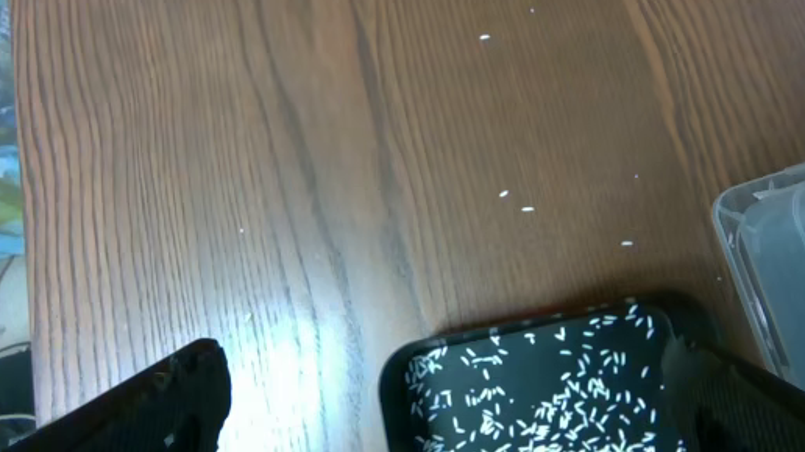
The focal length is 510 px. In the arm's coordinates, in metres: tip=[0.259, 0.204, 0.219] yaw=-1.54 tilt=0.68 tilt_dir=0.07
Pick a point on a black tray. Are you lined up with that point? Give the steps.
Black tray: pixel (540, 370)
Going straight down, the gripper lands at: (449, 317)
Gap right in the picture: about 0.055 m
Gap up in the picture: about -0.031 m
Picture right, in the arm's axes = (cos(yaw), sin(yaw)) = (cos(-1.54), sin(-1.54)) = (0.031, -1.000)
Picture up, in the arm's axes = (-sin(yaw), cos(yaw)) = (1.000, 0.031)
Move = gap right * picture right + gap up * picture up = 0.055 * (0.031, -1.000) + (-0.031) * (1.000, 0.031) = (-0.029, -0.056) m
Target = tip + move = (0.259, 0.204) + (-0.029, -0.056) = (0.230, 0.148) m
Length of the move = sqrt((-0.029)^2 + (-0.056)^2) = 0.063 m
Lined up (within 0.02 m)? 0.063 >= 0.02, so no
